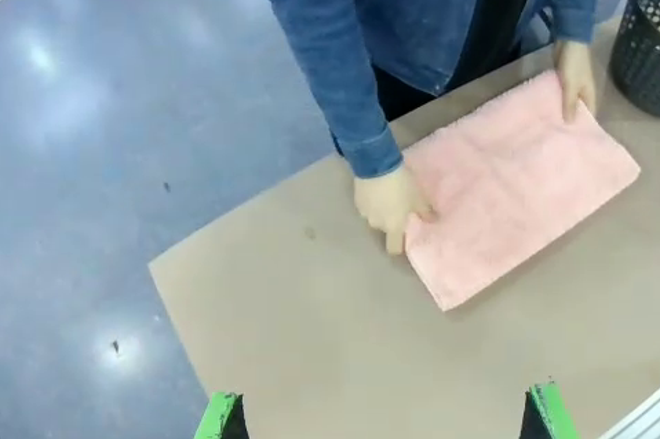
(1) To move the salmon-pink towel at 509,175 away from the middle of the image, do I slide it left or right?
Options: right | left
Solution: right
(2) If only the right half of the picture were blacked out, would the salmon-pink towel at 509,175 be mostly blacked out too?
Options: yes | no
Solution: yes
